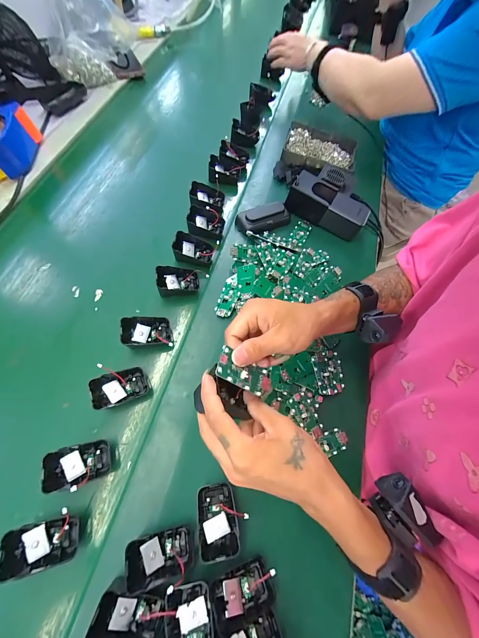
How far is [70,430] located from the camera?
348 millimetres

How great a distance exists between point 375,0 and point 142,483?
1556 millimetres

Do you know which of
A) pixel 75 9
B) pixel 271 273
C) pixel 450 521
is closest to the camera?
pixel 450 521

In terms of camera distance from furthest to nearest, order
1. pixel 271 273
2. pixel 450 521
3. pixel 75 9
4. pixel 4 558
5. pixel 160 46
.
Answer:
pixel 160 46
pixel 75 9
pixel 271 273
pixel 4 558
pixel 450 521

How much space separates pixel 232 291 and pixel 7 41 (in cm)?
80.8

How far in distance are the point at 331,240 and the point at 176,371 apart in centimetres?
39.5

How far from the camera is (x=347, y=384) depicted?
17.15 inches

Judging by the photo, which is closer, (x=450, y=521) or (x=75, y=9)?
(x=450, y=521)

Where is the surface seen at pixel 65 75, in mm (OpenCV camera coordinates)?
(-436, -610, 657)

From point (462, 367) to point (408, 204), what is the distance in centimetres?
67.8

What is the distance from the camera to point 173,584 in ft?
0.85

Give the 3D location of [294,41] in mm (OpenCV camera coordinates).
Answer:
(137, -694, 654)

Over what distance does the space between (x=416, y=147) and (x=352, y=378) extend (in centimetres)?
62.3

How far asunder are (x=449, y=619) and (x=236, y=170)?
690 millimetres

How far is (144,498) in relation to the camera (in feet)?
1.03

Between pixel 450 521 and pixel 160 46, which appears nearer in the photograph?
pixel 450 521

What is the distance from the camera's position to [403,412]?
0.30 m

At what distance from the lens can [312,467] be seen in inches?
8.60

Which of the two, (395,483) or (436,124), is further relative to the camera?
(436,124)

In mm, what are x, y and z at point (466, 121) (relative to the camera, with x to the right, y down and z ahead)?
(508, -441, 580)

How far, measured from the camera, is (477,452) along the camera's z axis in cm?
19.9

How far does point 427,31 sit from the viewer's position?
673 millimetres

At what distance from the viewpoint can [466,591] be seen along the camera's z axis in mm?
216
